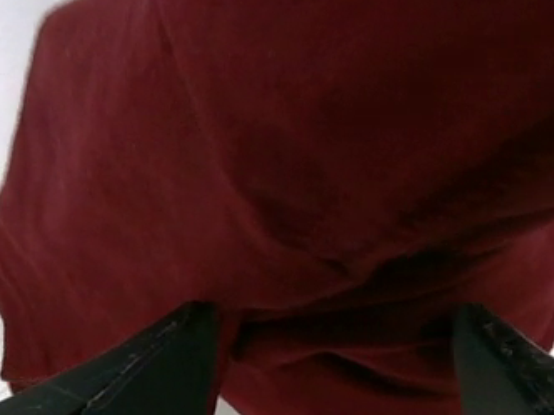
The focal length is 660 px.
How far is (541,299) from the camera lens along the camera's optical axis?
14.1 centimetres

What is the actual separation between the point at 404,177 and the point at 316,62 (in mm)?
23

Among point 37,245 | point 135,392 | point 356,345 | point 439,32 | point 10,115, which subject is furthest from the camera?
point 10,115

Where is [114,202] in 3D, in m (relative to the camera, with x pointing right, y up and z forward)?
(-0.038, 0.001, 0.159)

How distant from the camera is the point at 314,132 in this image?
0.110m

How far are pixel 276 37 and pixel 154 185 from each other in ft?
0.172

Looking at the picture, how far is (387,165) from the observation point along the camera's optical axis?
10.5 centimetres

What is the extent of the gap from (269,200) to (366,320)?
36mm

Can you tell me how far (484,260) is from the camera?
0.126 metres

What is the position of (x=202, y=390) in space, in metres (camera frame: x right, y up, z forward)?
(-0.017, -0.042, 0.149)

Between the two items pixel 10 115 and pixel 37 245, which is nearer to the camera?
pixel 37 245

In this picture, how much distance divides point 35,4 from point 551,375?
11.88 inches

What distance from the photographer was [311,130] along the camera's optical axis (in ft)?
0.362

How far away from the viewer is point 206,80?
120 millimetres

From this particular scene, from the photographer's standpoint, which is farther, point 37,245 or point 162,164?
point 37,245

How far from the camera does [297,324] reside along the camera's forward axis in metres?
0.141

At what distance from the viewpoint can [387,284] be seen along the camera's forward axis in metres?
0.129

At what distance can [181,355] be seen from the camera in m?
0.137

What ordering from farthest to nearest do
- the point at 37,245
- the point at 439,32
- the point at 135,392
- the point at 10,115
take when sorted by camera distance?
the point at 10,115, the point at 37,245, the point at 135,392, the point at 439,32

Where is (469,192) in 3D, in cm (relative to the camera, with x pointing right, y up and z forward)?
(3.1, 0.2, 10.1)

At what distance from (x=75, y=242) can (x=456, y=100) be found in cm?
12.0

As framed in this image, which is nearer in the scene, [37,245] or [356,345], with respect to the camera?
[356,345]
